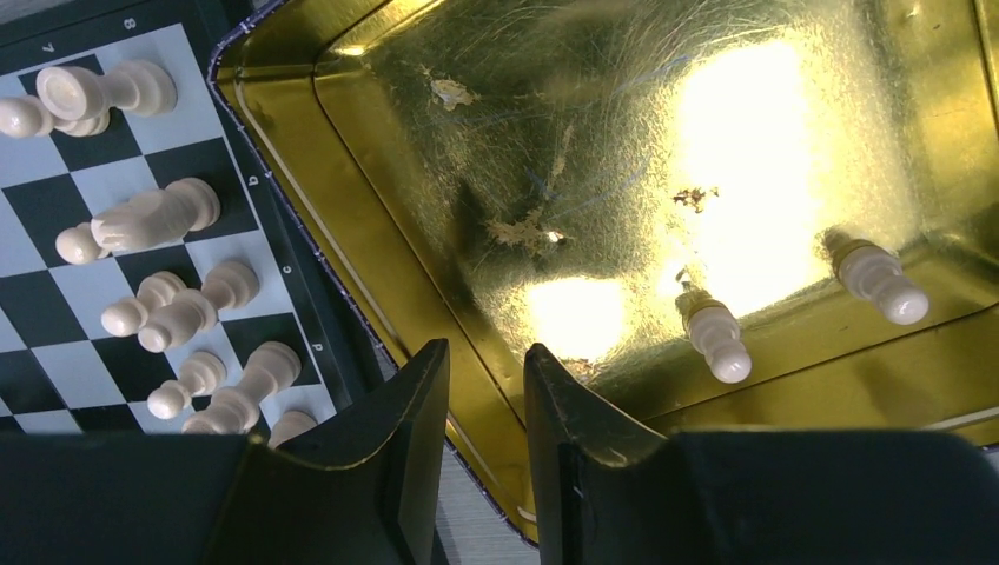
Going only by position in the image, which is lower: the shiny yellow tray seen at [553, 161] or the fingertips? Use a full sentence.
In the image, the fingertips appear lower than the shiny yellow tray seen at [553, 161].
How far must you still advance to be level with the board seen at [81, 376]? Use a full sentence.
To be level with the board seen at [81, 376], the gripper must still advance 2.8 cm.
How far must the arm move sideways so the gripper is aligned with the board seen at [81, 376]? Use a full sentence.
Relative to the jaws, the side-to-side position of the board seen at [81, 376] is 17.2 cm to the left.
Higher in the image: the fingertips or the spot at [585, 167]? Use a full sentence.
The spot at [585, 167] is higher in the image.
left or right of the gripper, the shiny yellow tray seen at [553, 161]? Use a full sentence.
The shiny yellow tray seen at [553, 161] is positioned to the gripper's right.
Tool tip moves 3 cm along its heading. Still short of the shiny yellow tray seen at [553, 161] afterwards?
Yes.
